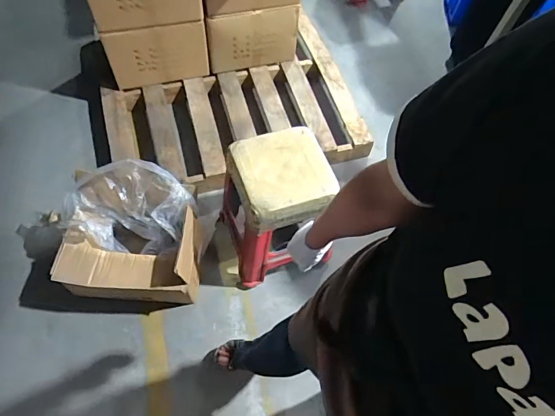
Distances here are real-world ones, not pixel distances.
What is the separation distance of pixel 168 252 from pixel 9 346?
787mm

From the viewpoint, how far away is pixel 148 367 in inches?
54.02

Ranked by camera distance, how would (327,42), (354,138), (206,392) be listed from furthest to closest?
(327,42) → (354,138) → (206,392)

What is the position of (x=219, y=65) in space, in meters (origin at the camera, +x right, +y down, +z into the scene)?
(-0.295, -0.720, 1.966)

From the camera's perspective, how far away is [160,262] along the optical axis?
4.367ft

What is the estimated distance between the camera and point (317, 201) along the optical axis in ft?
3.851

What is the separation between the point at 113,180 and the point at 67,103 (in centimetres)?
105.7

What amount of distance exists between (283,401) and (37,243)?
1.126 m

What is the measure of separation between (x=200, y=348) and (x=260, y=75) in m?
1.371

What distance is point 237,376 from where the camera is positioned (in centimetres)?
134.3

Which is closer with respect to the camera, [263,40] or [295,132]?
[295,132]

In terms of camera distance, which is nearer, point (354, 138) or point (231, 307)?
point (231, 307)

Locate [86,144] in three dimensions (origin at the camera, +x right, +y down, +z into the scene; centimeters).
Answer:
(-110.5, -36.4, 224.6)

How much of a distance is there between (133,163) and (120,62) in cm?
75.2

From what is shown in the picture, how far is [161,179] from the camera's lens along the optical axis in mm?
1318

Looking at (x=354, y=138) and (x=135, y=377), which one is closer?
(x=135, y=377)

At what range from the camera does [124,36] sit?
1697 millimetres

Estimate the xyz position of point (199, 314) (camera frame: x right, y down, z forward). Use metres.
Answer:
(-0.292, 0.399, 1.454)

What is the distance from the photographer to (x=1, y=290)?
166.9 cm

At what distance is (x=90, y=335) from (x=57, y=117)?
1.356m

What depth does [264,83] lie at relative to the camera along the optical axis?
2053 millimetres

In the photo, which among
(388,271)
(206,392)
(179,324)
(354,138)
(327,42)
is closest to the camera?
(388,271)

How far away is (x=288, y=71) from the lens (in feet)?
6.666
